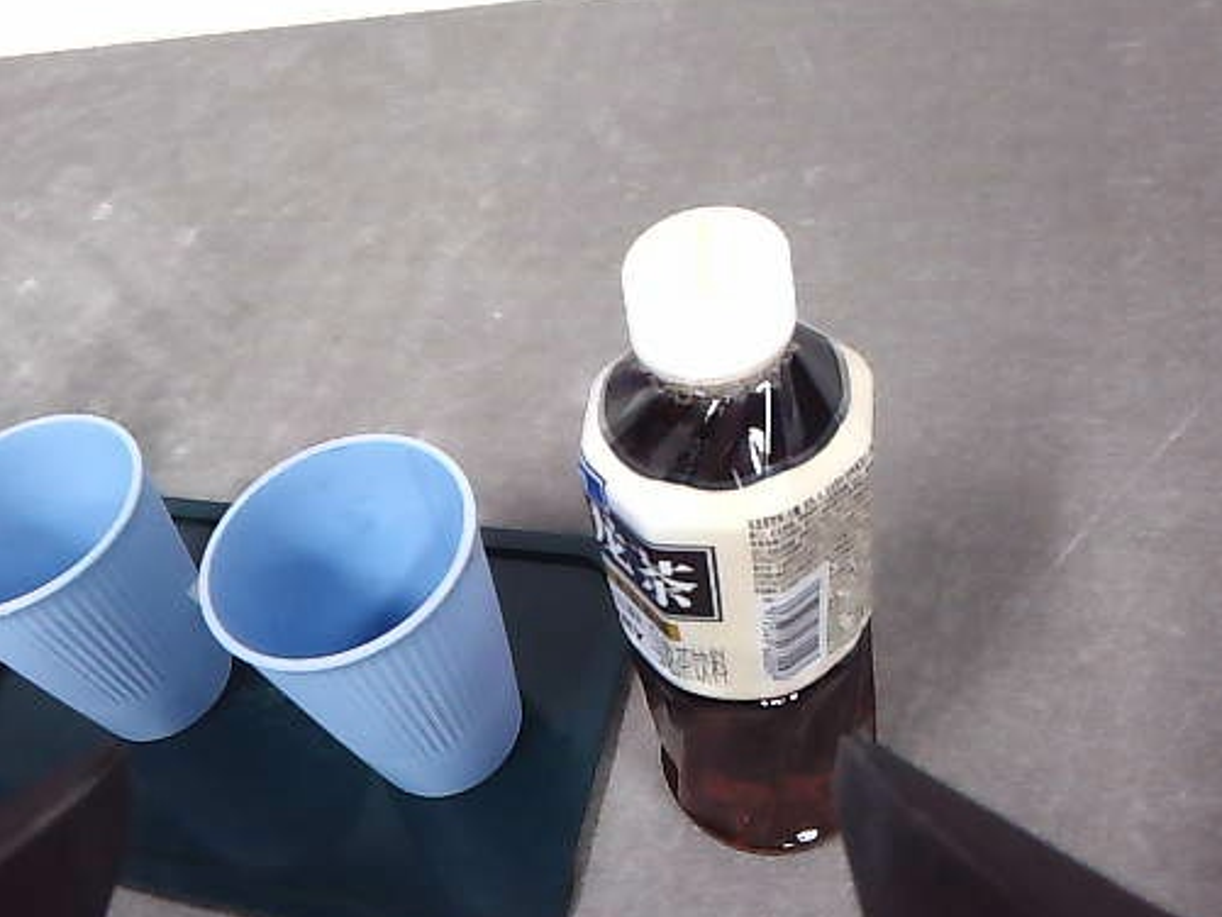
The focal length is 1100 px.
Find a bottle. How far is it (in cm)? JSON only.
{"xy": [725, 430], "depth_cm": 21.0}
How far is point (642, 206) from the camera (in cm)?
54.7
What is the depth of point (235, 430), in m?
0.520
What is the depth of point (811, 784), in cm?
30.7
